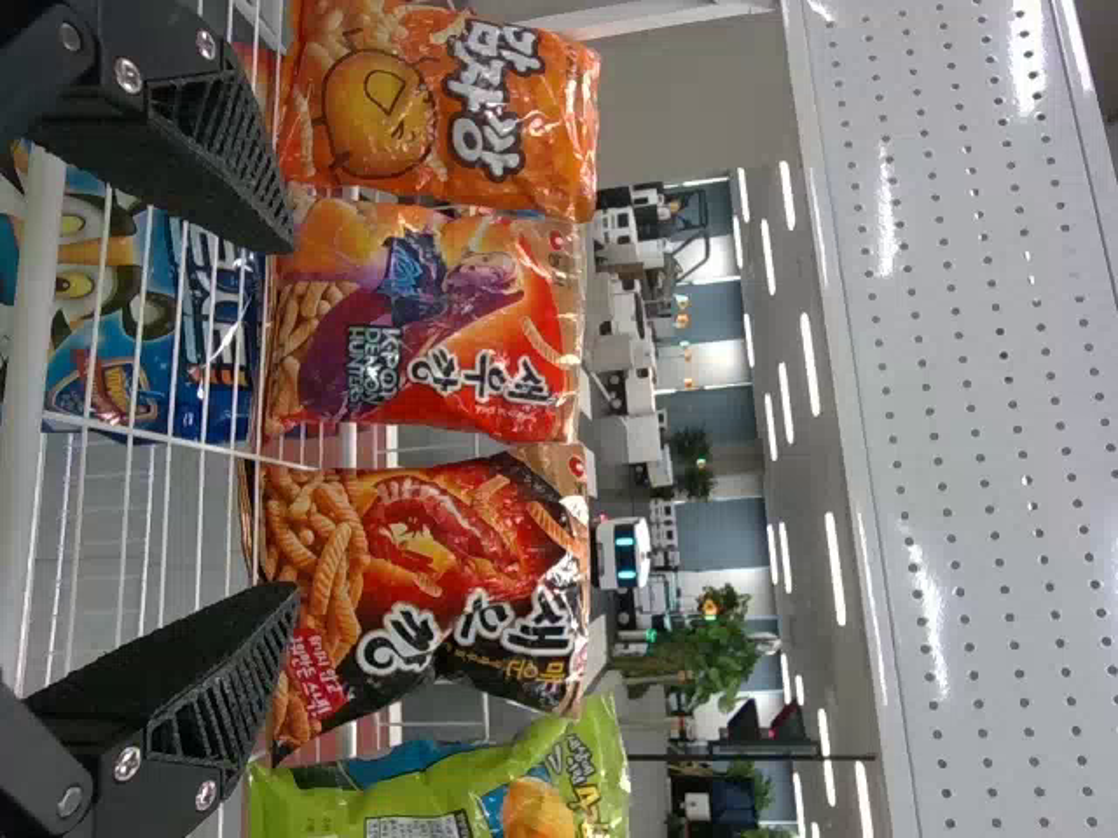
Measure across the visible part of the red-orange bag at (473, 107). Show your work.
Physical size ≈ 21.2 cm
Edges: (292, 83), (598, 125)
Size in pixels = √((598 − 292)² + (125 − 83)²) = 309 px
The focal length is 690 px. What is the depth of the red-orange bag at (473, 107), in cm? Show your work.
Depth = focal length × physical size ÷ size in pixels = 690 × 21.2 ÷ 309 = 47.3 cm
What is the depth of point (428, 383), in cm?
41.5
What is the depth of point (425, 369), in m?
0.414
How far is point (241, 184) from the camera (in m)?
0.138
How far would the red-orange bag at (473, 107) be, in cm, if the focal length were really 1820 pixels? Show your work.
Depth = focal length × physical size ÷ size in pixels = 1820 × 21.2 ÷ 309 = 124.9 cm
